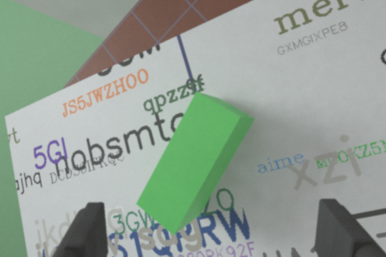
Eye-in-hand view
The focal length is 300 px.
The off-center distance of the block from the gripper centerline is 0.5 centimetres left.
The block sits 18.9 centimetres from the camera.
